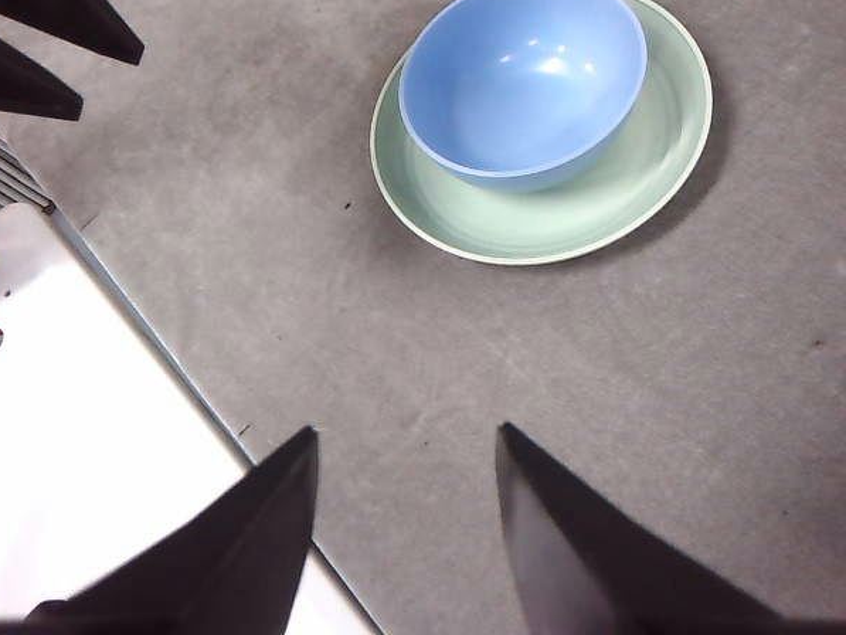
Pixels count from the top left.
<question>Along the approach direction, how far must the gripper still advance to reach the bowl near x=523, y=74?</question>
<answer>The bowl near x=523, y=74: 32.3 cm.</answer>
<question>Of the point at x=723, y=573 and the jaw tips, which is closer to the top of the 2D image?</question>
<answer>The jaw tips are closer to the top edge than the point at x=723, y=573.</answer>
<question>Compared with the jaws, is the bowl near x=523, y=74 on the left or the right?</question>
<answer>Right!</answer>
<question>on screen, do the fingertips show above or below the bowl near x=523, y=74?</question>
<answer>In the shot, the fingertips are below the bowl near x=523, y=74.</answer>
